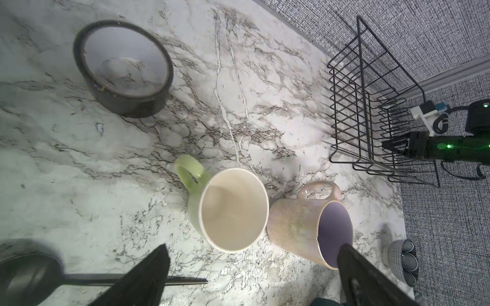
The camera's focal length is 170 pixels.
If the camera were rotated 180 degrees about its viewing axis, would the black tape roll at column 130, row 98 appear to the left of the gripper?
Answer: no
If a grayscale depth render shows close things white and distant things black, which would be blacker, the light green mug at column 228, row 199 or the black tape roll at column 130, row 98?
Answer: the light green mug
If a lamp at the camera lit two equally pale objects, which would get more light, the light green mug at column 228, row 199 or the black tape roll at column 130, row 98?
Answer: the black tape roll
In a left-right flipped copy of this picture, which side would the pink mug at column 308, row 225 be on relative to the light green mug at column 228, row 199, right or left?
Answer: left
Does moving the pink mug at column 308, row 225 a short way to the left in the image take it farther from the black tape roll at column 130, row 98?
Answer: no
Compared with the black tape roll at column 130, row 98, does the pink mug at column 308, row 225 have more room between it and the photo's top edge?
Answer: yes
